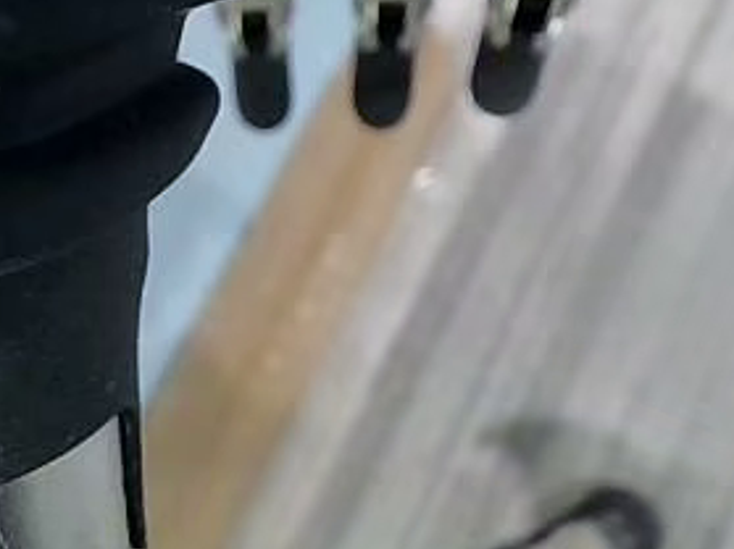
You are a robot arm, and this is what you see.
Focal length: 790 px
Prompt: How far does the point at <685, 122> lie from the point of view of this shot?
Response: It's 24.4 inches away.

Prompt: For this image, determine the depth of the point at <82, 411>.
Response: 2.7 inches, roughly.

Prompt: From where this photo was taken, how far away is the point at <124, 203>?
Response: Depth: 2.3 inches.

